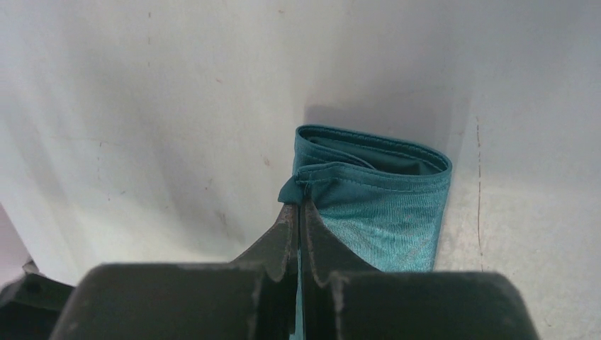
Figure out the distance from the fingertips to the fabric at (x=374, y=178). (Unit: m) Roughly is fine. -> 0.04 metres, roughly.
